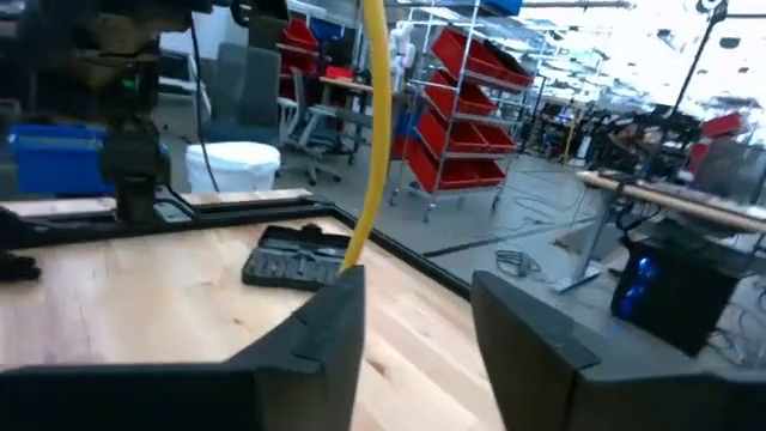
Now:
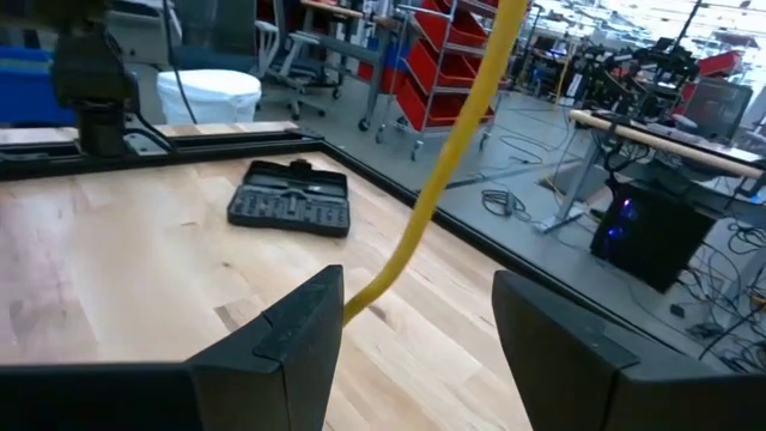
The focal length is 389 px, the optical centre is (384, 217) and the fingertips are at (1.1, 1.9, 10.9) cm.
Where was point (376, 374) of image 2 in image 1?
[374, 426]
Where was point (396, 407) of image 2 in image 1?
out of view
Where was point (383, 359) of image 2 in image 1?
[382, 414]
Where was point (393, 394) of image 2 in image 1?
out of view
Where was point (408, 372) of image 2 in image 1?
[406, 427]
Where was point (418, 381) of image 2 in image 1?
out of view
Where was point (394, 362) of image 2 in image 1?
[393, 416]
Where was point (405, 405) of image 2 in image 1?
out of view
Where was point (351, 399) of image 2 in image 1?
out of view
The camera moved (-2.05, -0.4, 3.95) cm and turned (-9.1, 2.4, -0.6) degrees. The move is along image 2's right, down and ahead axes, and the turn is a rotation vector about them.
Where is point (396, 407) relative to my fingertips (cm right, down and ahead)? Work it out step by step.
In image 1: out of view, so can't triangulate
Depth ~ 31.1 cm
Right of the camera = (x - centre x) * depth / focal length = (396 - 384) * 31.1 / 389 = 1.0 cm
Down from the camera = (y - centre y) * depth / focal length = (407 - 217) * 31.1 / 389 = 15.2 cm
From the fingertips = (right, down, depth) - fingertips = (1.0, 15.2, 31.1) - (1.1, 1.9, 10.9) = (-0.1, 13.3, 20.2) cm
Is that point where the fingertips would close? no
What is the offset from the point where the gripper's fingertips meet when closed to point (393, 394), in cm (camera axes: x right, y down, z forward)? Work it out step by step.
In image 1: out of view, so can't triangulate
Depth ~ 32.2 cm
Right of the camera = (x - centre x) * depth / focal length = (393 - 384) * 32.2 / 389 = 0.7 cm
Down from the camera = (y - centre y) * depth / focal length = (394 - 217) * 32.2 / 389 = 14.7 cm
From the fingertips = (right, down, depth) - fingertips = (0.7, 14.7, 32.2) - (1.1, 1.9, 10.9) = (-0.4, 12.8, 21.3) cm
Is that point where the fingertips would close? no
